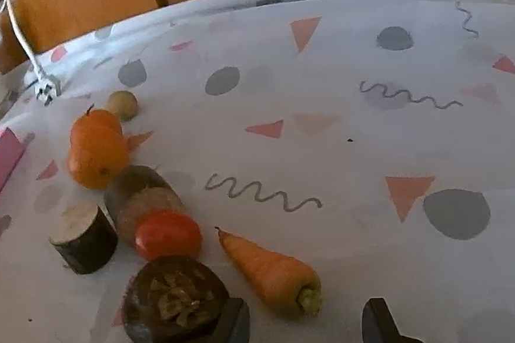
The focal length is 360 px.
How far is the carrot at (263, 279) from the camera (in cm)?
13.5
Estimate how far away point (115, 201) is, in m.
0.157
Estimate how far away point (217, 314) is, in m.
0.123
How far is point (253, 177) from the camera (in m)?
0.192
